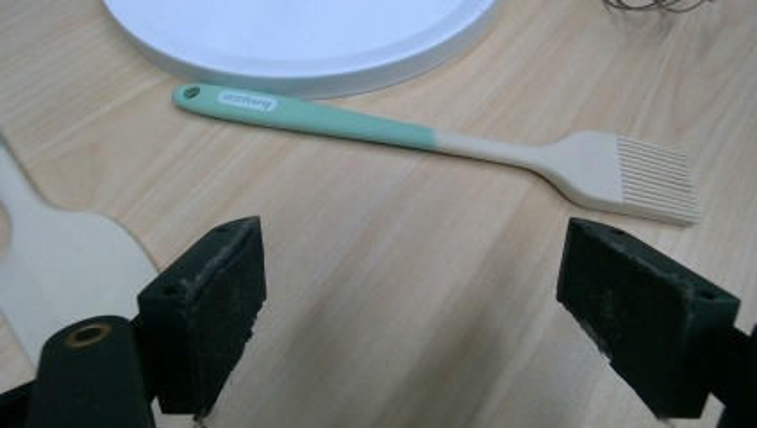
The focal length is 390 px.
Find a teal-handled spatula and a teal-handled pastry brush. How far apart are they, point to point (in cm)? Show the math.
Teal-handled spatula: at (63, 259), depth ≈ 13.0 cm
Teal-handled pastry brush: at (429, 143), depth ≈ 14.7 cm
Offset in the image plane ≈ 13.3 cm
Depth offset = 14.7 − 13.0 = 1.7 cm
Straight-line distance = √(offset in the image plane² + depth offset²) = √(13.3² + 1.7²) = 13.4 cm
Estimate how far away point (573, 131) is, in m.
0.158
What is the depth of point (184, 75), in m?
0.164
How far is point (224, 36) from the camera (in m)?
0.167
